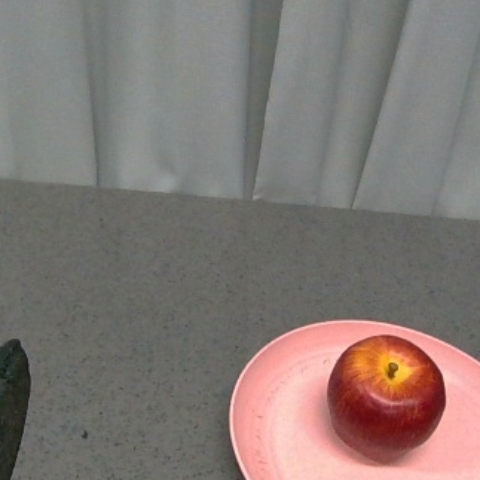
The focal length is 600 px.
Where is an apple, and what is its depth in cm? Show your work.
Pixel: (387, 385)
Endpoints: (342, 355), (426, 439)
Apparent size = sqrt((426 - 342)^2 + (439 - 355)^2) = 119 px
Actual size: about 7.7 cm
Distance = focal length * actual size / apparent size = 600 * 7.7 / 119 = 38.8 cm
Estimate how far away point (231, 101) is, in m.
0.685
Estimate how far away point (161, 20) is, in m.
0.646
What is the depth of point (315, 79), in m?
0.658
